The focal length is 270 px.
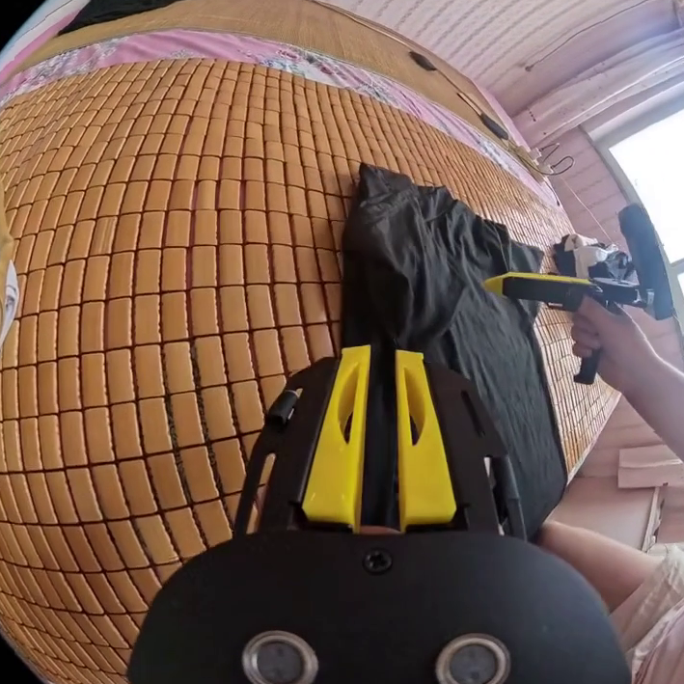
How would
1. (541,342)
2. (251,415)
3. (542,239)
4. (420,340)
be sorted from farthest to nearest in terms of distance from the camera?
(542,239) > (541,342) > (420,340) > (251,415)

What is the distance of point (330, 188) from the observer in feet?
1.030

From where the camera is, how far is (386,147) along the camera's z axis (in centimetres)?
40.5

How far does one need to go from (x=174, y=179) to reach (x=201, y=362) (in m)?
0.193

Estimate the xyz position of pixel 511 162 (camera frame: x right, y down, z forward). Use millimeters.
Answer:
(637, -724, 795)

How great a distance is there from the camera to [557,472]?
0.379 meters

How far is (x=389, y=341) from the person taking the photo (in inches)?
11.21

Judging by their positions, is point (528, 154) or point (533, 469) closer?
point (533, 469)

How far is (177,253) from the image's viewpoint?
21.5cm

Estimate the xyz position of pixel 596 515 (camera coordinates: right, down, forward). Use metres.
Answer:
(1.535, 1.103, 0.970)

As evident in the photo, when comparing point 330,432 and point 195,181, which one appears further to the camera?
point 195,181

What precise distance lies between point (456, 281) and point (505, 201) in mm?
472

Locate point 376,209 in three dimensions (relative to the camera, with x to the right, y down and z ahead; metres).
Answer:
(0.038, -0.160, 0.306)

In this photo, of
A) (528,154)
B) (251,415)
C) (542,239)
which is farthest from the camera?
(528,154)

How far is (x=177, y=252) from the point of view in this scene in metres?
0.215

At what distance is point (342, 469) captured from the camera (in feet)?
0.232

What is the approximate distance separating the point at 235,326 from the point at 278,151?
0.767ft

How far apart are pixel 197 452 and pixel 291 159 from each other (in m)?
0.333

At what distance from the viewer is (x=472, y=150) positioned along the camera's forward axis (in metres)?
0.612

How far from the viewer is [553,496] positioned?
14.15 inches

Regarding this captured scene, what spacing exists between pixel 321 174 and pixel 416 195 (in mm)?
161

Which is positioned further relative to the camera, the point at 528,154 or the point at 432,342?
the point at 528,154

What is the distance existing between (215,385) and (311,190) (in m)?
0.242
